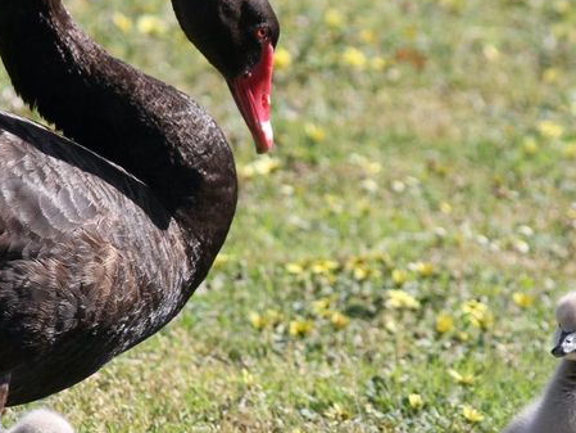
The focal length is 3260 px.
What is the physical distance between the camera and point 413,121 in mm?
19014

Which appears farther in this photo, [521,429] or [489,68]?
[489,68]

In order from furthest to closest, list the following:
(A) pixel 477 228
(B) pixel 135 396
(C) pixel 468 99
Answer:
(C) pixel 468 99, (A) pixel 477 228, (B) pixel 135 396

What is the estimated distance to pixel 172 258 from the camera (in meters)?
10.7

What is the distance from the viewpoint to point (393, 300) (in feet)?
46.8

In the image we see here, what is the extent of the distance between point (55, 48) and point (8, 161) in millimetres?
1578

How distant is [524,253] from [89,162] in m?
5.69

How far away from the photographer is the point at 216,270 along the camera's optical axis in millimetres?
15027

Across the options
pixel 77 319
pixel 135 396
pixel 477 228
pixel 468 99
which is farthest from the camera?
pixel 468 99

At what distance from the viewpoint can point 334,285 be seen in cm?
1477

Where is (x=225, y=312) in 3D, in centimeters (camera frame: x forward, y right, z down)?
(1426, -28, 42)

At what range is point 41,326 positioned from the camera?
9608mm

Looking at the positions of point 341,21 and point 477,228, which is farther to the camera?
point 341,21

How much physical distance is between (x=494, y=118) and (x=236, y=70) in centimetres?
765

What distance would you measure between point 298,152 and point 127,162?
21.7ft

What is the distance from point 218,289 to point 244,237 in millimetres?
1103

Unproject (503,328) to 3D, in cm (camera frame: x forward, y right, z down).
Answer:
(1428, 94, 49)

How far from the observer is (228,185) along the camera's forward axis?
1148 centimetres

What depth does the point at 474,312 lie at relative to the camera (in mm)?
14051

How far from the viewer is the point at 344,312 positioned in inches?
567

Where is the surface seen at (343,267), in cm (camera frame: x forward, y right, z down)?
(1513, 26, 24)

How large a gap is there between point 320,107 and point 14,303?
31.8ft

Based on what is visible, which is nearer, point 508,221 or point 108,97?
point 108,97
